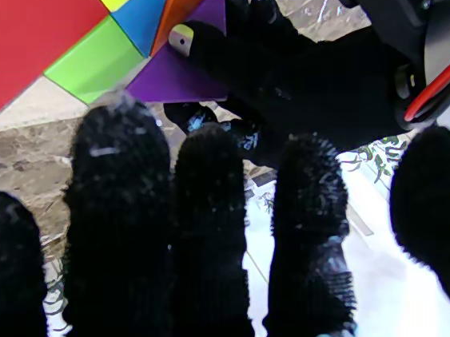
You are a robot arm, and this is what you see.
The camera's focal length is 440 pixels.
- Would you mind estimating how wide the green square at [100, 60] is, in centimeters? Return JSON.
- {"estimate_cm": 4.9}
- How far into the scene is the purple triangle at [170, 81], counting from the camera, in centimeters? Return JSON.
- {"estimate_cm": 23.9}
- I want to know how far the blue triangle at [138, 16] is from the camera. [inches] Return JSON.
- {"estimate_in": 9.5}
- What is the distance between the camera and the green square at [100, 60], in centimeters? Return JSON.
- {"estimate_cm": 25.7}
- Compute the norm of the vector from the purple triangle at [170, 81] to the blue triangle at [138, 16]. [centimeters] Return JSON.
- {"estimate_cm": 4.2}
